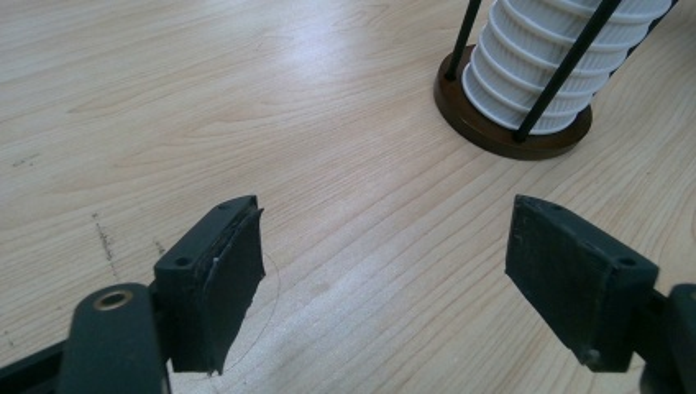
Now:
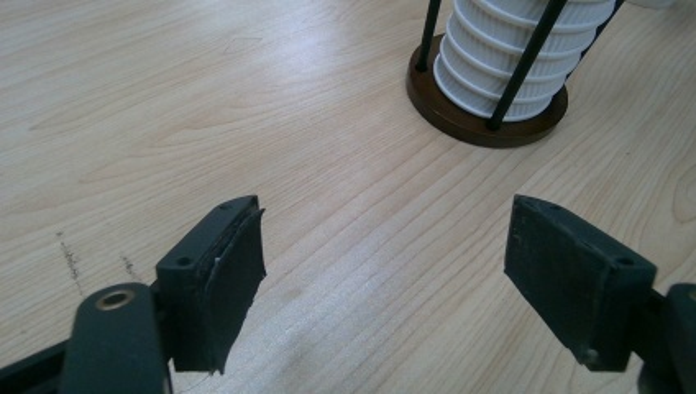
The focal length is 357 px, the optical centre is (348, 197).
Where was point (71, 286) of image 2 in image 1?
[106, 266]
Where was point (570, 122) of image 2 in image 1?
[593, 139]
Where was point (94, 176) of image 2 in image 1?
[129, 161]
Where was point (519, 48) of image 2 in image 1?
[553, 64]
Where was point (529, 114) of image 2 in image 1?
[554, 128]
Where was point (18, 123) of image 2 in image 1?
[57, 106]
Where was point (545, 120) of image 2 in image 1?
[570, 135]
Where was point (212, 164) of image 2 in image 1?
[244, 158]
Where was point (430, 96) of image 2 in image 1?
[459, 104]
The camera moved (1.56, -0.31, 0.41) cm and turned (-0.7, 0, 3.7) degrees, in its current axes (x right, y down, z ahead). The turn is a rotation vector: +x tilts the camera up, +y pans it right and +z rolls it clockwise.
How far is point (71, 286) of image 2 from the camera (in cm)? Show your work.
In image 1: (106, 266)
Lens distortion: small
Corrected for the turn = (106, 266) rotated by (0.7, 0, -3.7) degrees = (111, 277)
Shift in x = 111 − 71 = 40 px
Pixels from centre = 111 − 348 = -237 px
Depth = (focal length × move right − pixels from centre × move ahead) ÷ shift = (357 × 1.56 − (-237) × 0.41) ÷ 40 = (556.92 − (-97.17)) ÷ 40 = 654.09 ÷ 40 = 16.4 cm
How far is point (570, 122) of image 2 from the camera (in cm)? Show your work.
In image 1: (593, 139)
Lens distortion: small
Corrected for the turn = (593, 139) rotated by (0.7, 0, -3.7) degrees = (589, 119)
Shift in x = 589 − 570 = 19 px
Pixels from centre = 589 − 348 = 241 px
Depth = (focal length × move right − pixels from centre × move ahead) ÷ shift = (357 × 1.56 − 241 × 0.41) ÷ 19 = (556.92 − 98.81) ÷ 19 = 458.11 ÷ 19 = 24.1 cm
